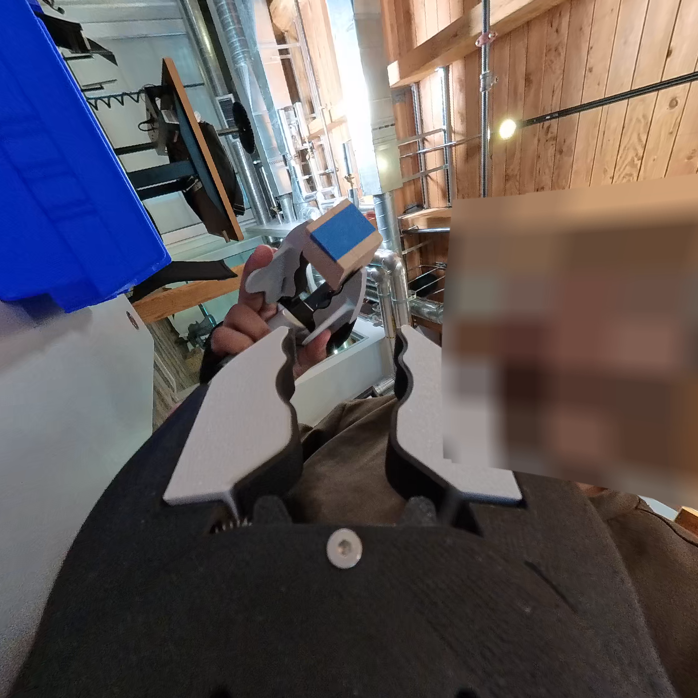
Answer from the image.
Input: Would you say the point at 361,161 sits under 20 ft away from the camera? Write 1 for yes and 0 for no.
Output: 1
Input: Judging from the image, how far is the point at 133,67 from the point at 0,339, in feet? Leave out the unit.
Output: 24.5
Input: please estimate depth for the point at 349,99
Measure in feet. Leave out the unit.
Output: 8.0
